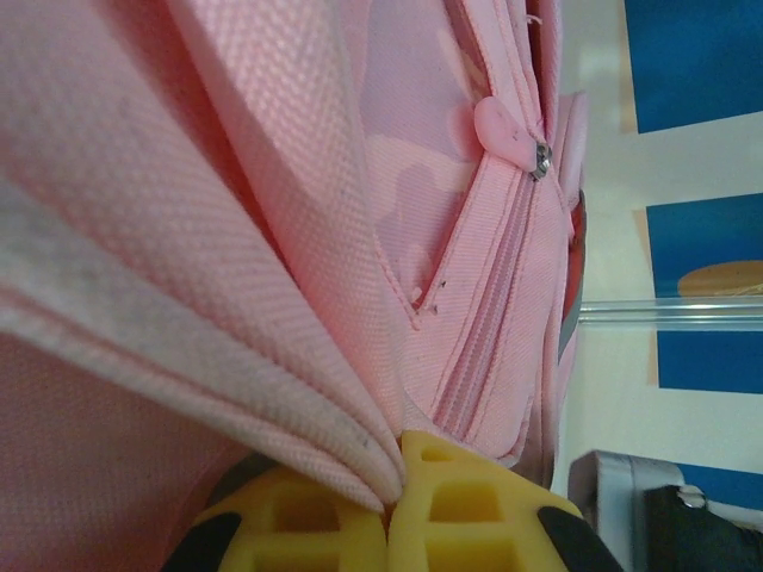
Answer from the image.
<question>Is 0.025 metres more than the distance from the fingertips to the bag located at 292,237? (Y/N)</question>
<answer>N.</answer>
